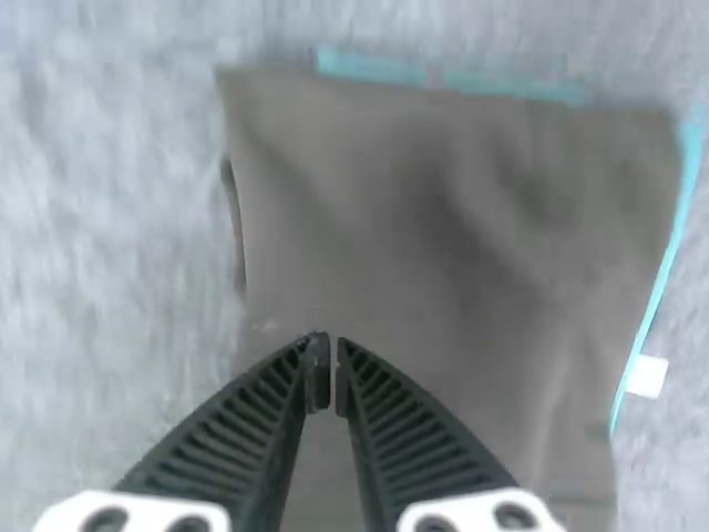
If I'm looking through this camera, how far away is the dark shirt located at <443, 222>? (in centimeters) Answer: Maybe 20.2 centimeters.
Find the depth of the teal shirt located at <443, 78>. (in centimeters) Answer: Looks like 19.1 centimeters.
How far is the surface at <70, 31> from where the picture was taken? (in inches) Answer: Looks like 6.8 inches.
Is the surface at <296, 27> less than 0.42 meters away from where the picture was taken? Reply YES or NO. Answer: YES
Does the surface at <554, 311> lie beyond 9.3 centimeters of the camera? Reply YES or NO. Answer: YES
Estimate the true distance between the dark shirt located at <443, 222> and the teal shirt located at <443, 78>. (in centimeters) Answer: About 5.5 centimeters, straight-line.
